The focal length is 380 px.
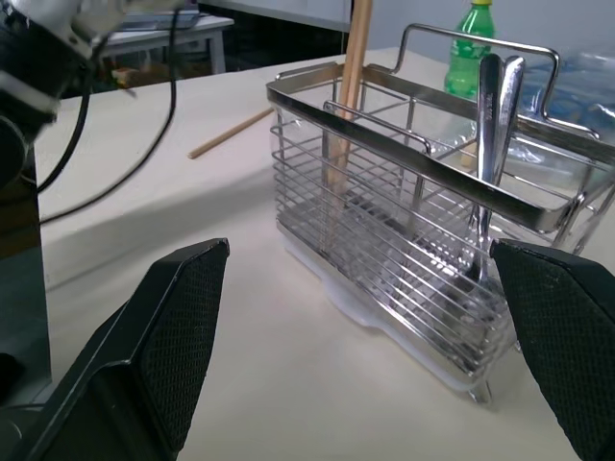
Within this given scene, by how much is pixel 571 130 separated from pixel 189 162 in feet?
1.255

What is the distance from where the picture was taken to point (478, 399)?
228mm

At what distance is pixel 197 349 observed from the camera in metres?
0.077

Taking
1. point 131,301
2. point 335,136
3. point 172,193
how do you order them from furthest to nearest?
point 172,193 > point 335,136 > point 131,301

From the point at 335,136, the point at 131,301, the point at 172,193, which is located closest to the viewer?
the point at 131,301

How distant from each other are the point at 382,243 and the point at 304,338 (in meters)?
0.090

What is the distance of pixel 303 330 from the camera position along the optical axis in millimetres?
270

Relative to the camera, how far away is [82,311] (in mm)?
282

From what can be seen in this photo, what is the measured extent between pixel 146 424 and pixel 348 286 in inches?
8.81

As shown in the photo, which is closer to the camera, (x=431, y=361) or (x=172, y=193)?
(x=431, y=361)

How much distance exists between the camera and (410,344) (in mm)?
250

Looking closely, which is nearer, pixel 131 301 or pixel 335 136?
pixel 131 301

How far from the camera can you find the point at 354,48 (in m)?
0.287

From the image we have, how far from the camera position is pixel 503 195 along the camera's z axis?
0.480 ft

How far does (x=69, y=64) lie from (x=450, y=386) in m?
0.334

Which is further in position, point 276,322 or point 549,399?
point 276,322

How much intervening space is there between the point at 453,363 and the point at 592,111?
15.13 inches

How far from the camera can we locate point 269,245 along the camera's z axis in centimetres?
34.3

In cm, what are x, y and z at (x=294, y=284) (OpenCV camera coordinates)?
(-0.8, 4.4, 30.5)

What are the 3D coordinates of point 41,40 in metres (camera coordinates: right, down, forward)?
(-0.171, -0.123, 0.243)

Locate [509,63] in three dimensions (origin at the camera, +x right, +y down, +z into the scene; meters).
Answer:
(0.109, -0.089, 0.201)

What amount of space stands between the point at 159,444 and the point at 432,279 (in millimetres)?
176

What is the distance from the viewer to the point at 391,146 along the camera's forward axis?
182 millimetres
